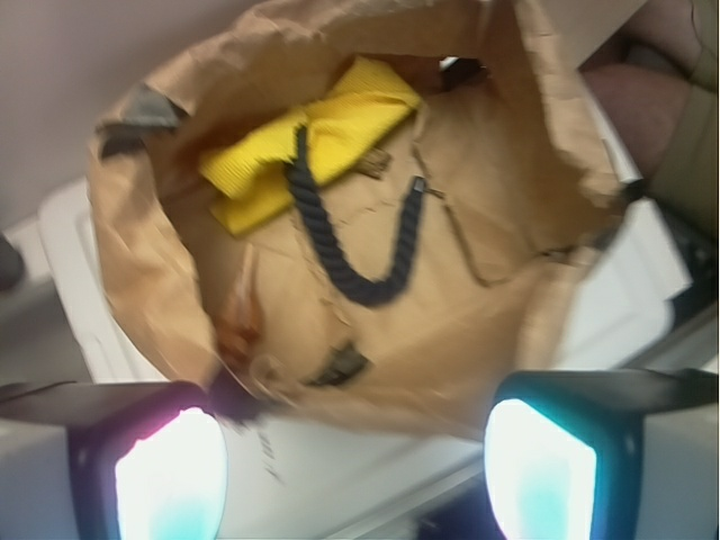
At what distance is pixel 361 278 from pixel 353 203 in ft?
0.19

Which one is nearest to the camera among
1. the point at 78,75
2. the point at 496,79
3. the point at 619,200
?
the point at 619,200

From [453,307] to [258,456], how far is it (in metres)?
0.17

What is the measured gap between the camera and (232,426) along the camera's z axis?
241 millimetres

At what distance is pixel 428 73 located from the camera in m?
0.27

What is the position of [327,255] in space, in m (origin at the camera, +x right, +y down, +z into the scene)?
(-0.009, -0.013, 0.241)

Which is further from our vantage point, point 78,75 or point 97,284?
point 97,284

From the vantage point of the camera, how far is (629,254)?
274mm

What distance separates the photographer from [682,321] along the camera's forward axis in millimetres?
269

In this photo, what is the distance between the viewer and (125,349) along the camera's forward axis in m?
0.24

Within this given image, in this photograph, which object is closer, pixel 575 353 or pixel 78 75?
pixel 78 75

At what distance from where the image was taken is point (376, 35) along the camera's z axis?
21.4 cm

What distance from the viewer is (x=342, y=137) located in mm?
247

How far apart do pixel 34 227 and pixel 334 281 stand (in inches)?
8.70

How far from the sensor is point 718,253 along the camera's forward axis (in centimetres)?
28.4

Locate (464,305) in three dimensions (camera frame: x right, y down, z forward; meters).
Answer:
(0.085, 0.021, 0.258)

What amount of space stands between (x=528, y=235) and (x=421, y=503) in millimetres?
200

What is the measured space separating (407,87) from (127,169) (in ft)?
0.62

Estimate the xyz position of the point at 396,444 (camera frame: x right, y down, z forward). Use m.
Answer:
(0.036, 0.114, 0.246)

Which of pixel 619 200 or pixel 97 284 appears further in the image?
pixel 97 284

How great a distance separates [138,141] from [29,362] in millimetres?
202

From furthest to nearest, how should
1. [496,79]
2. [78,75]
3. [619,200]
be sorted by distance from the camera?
1. [496,79]
2. [78,75]
3. [619,200]

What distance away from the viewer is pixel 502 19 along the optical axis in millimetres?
173
